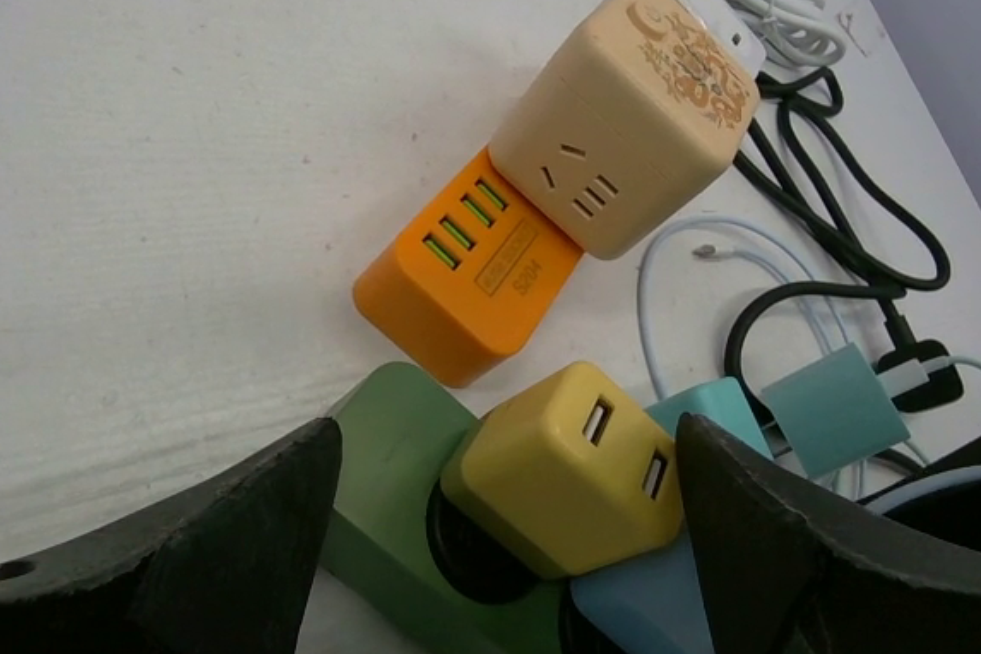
Operator: Rejecting the object shown higher in the frame, which of the orange USB hub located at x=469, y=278 or the light blue plug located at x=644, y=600 would be chosen?
Robot: the light blue plug
Operator: If the light blue plug should be pushed away from the green power strip, do the fingers go on its left or right side in the camera image?
Robot: left
Operator: Which direction, left or right as seen in the image, should the green power strip be nudged to get it farther from the light blue plug?
Robot: left
